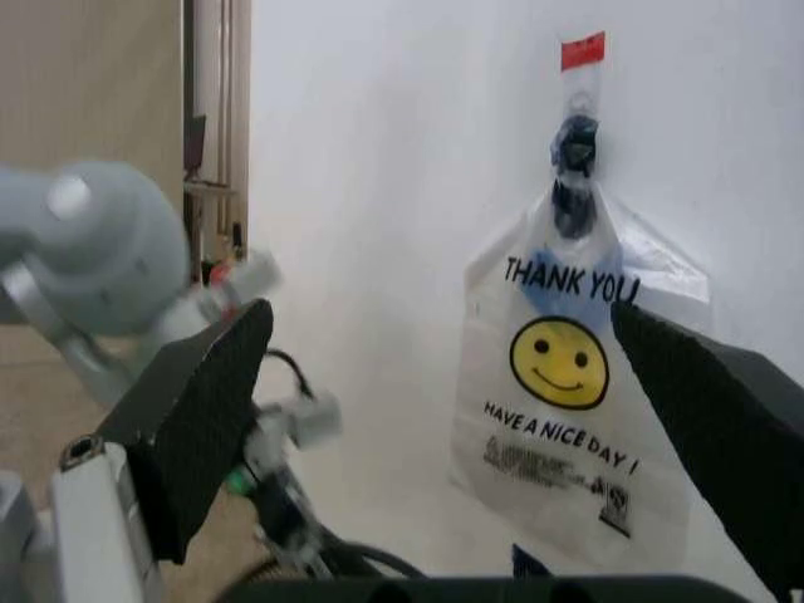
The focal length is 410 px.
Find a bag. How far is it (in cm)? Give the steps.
Location: (562, 449)
Edge pixels: (466, 291), (709, 310)
Apparent span = √((709 - 466)² + (310 - 291)²) = 244 px
True span ≈ 28.7 cm
Depth = focal length · true span / apparent span = 410 · 28.7 / 244 = 48.2 cm
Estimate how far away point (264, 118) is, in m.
0.943
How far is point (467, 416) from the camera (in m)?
0.600
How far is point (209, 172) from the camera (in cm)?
345.0
